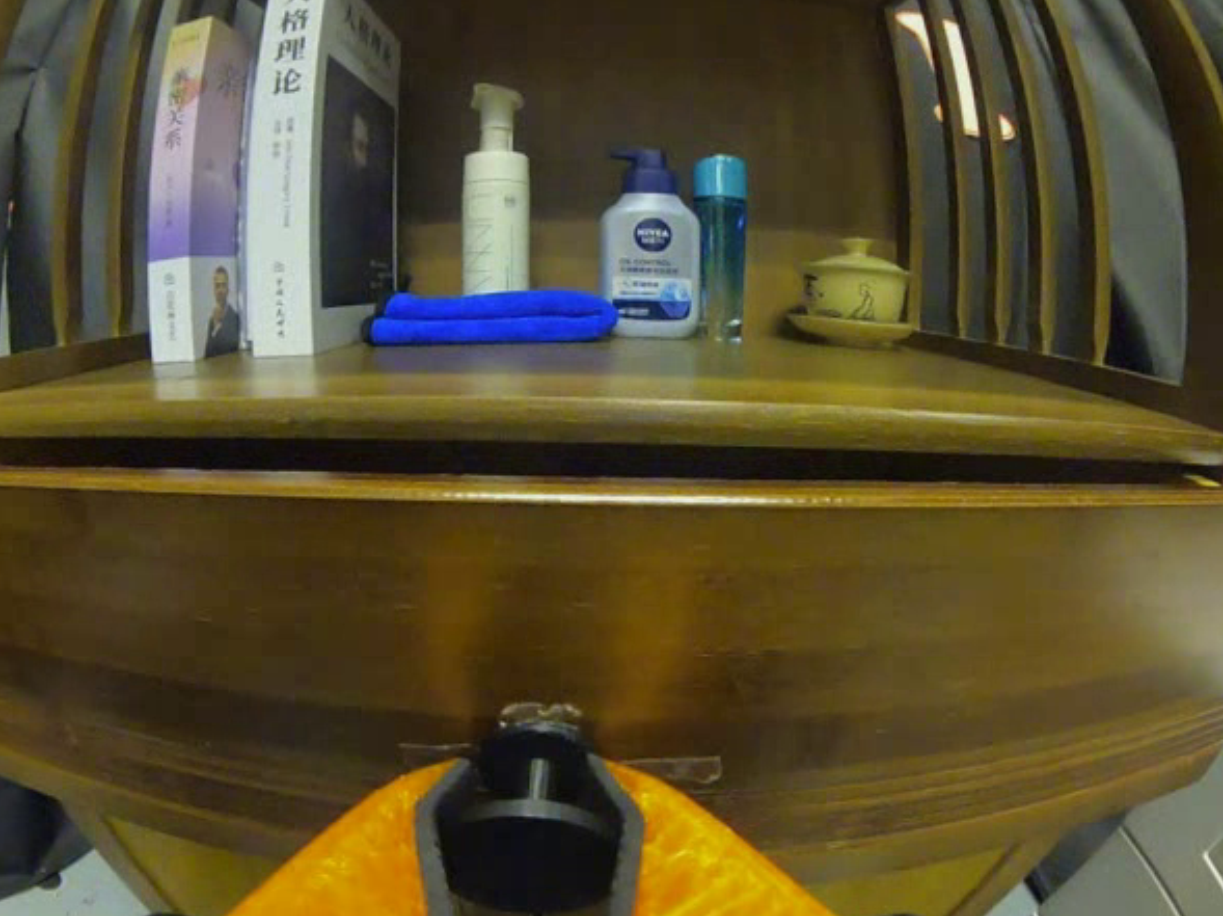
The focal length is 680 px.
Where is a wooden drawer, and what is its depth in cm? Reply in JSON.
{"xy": [569, 620], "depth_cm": 13.7}
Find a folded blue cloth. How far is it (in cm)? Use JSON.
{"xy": [491, 318], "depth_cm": 35.8}
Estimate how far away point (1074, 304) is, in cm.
25.7
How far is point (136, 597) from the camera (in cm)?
14.1
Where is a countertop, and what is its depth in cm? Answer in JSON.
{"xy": [569, 395], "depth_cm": 18.9}
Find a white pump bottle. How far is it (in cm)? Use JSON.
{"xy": [497, 194], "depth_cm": 38.1}
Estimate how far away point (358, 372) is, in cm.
24.6
